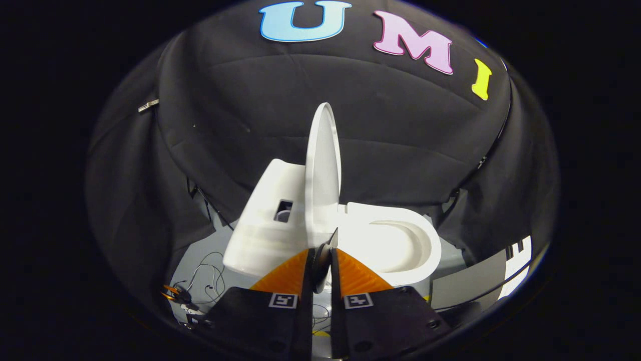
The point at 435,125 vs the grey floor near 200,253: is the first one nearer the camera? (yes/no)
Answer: Yes
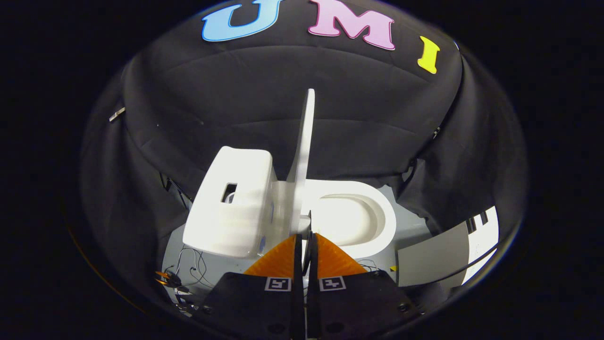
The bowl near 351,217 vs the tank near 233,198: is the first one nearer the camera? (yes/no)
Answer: No
